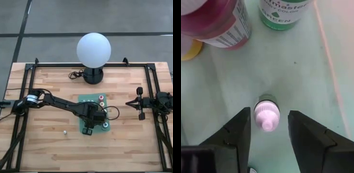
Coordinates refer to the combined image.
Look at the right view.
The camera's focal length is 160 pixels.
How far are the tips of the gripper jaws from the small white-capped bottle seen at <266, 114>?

15 mm.

